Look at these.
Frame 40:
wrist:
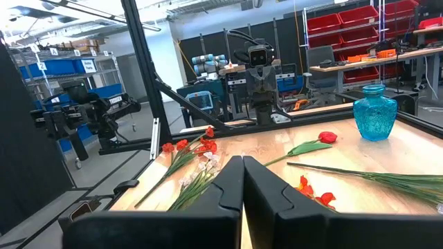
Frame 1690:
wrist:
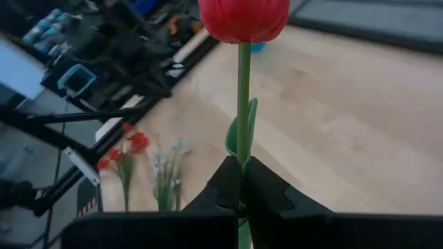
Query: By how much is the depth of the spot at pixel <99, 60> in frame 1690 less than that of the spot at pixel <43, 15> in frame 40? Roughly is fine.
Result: 3.4 m
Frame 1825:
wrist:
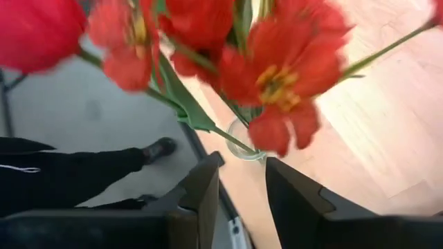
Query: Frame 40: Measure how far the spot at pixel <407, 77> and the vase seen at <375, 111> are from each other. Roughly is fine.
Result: 4.1 m
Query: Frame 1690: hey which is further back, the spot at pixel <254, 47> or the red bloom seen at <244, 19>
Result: the spot at pixel <254, 47>
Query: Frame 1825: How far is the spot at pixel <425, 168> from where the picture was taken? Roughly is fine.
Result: 0.3 m
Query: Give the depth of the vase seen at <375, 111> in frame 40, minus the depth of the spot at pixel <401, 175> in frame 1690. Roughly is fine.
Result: 0.2 m
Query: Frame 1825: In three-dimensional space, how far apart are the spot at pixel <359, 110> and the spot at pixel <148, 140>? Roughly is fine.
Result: 1.3 m
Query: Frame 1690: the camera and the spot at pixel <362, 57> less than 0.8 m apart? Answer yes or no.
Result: yes
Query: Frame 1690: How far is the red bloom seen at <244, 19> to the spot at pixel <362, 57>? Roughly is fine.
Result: 0.5 m
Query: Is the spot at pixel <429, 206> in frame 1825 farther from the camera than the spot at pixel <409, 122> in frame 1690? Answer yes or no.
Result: no
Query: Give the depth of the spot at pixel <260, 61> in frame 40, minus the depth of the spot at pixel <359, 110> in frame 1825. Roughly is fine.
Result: 0.3 m
